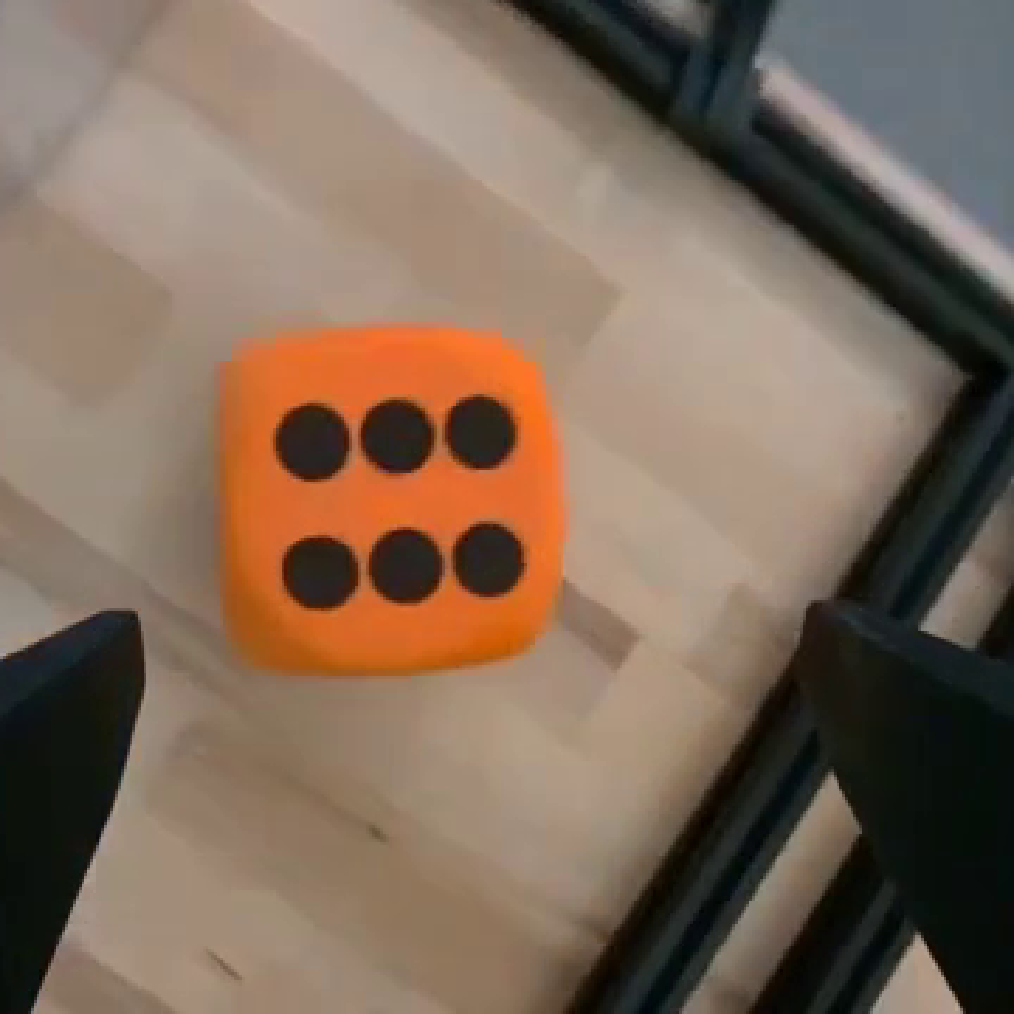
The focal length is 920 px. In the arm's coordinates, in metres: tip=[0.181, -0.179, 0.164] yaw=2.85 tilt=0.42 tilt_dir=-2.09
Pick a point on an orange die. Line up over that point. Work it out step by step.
Orange die: pixel (390, 452)
Spot straight below the gripper: (411, 603)
Error right in the image: about -0.005 m
Error up in the image: about 0.034 m
Image right, in the arm's axes = (cos(yaw), sin(yaw)) = (cos(2.85), sin(2.85)) = (-0.958, 0.287)
Image up, in the arm's axes = (-sin(yaw), cos(yaw)) = (-0.287, -0.958)
Move = error right * image right + error up * image up = -0.005 * (-0.958, 0.287) + 0.034 * (-0.287, -0.958) = (-0.005, -0.034) m
New position = tip + move = (0.181, -0.179) + (-0.005, -0.034) = (0.176, -0.213) m
Distance to move = sqrt((-0.005)^2 + (-0.034)^2) = 0.034 m
Lined up before the move (within 0.02 m)? 0.034 >= 0.02, so no
